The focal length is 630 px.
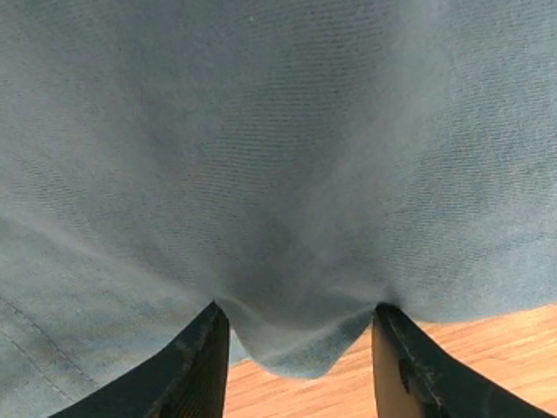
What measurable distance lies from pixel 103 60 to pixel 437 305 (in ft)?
0.28

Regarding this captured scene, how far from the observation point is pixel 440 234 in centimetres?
11.9

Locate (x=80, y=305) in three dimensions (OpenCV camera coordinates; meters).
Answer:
(-0.046, 0.023, 0.150)

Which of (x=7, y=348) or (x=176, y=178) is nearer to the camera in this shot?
(x=176, y=178)

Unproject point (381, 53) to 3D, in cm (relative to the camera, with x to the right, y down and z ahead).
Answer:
(1.5, -2.3, 9.3)

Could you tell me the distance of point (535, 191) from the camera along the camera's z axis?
0.11 m

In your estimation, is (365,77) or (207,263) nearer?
(365,77)

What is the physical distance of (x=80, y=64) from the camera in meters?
0.10

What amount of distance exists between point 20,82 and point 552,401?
0.15m

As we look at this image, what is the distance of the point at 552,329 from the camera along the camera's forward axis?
145mm

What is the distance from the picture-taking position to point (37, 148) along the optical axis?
0.370ft

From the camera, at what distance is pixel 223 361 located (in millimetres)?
128

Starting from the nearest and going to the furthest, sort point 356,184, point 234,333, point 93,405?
1. point 93,405
2. point 356,184
3. point 234,333

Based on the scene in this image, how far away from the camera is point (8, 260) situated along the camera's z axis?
139 millimetres

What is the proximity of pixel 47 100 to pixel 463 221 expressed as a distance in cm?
7.5

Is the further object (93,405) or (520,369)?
(520,369)

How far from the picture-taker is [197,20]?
0.304 feet

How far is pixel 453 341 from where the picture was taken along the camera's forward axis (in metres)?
0.15

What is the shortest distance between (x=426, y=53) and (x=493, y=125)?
18 millimetres

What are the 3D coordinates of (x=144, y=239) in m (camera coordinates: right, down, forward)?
(-0.026, 0.006, 0.126)

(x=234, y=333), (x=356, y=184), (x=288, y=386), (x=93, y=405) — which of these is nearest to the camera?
(x=93, y=405)

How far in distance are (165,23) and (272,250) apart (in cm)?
5.1

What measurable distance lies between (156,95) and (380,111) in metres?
0.04
